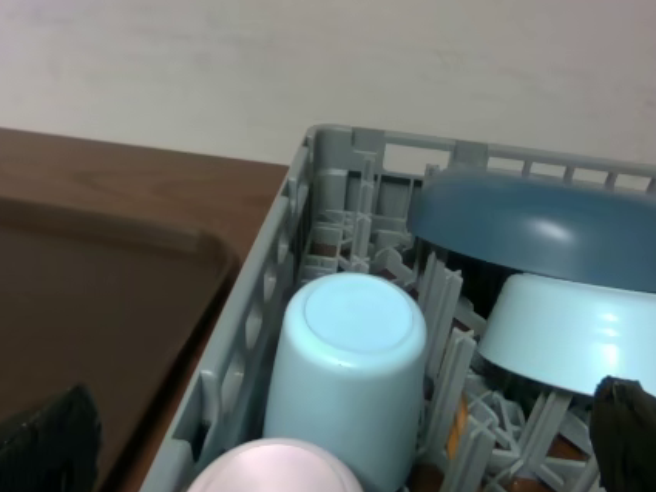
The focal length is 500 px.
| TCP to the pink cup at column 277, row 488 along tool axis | 1.1 inches |
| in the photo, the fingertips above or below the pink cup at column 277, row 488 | above |
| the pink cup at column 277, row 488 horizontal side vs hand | left |
